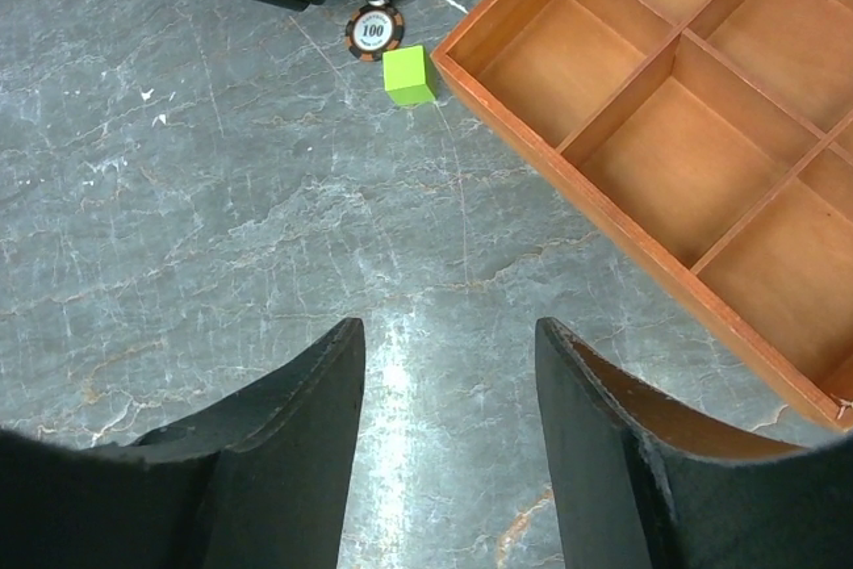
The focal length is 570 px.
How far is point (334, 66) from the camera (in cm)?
37.0
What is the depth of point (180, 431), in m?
0.07
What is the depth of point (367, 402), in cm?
33.3
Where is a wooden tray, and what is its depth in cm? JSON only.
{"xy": [753, 93], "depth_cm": 26.2}
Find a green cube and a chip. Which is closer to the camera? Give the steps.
Green cube: at (409, 67), depth ≈ 32.9 cm
Chip: at (373, 30), depth ≈ 36.3 cm
Comparison: 32.9 < 36.3
Answer: green cube
